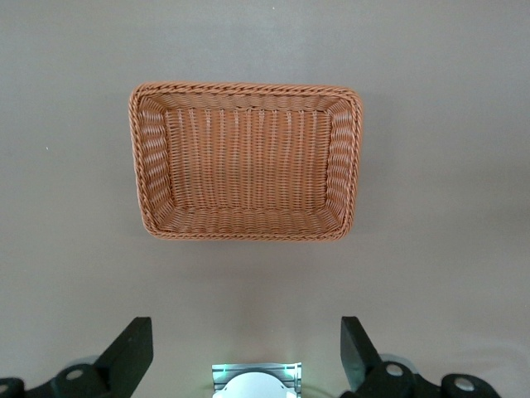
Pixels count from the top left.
- does the gripper need to shift left to line up with the brown basket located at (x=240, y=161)
- Yes.
- how far ahead along the gripper direction is the brown basket
- About 39.2 centimetres.
- Using the camera on my hand, how far up or down is the brown basket from where I point?
- Up by 9.8 centimetres.
